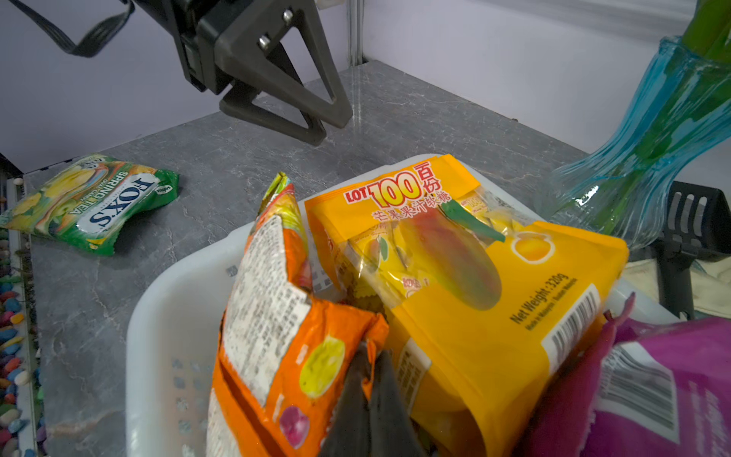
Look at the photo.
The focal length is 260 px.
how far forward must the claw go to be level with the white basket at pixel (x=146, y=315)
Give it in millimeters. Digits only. 43
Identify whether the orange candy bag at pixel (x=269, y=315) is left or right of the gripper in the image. left
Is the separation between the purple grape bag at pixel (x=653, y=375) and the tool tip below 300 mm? yes
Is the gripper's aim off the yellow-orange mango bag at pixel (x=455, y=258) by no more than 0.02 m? no
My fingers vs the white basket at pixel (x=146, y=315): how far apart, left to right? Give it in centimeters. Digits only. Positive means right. -12.4
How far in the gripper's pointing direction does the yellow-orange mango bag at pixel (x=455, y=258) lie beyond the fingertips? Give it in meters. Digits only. 0.053
